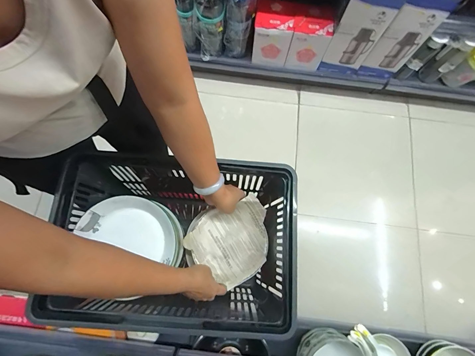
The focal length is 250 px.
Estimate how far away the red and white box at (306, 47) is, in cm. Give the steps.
Opposite edges: (317, 18), (301, 70)
Physical size ~ 24.0 cm
Apparent size = sqrt((317 - 301)**2 + (70 - 18)**2) = 54 px
Distance from the camera = focal length * physical size / apparent size = 250 * 24.0 / 54 = 111.1 cm
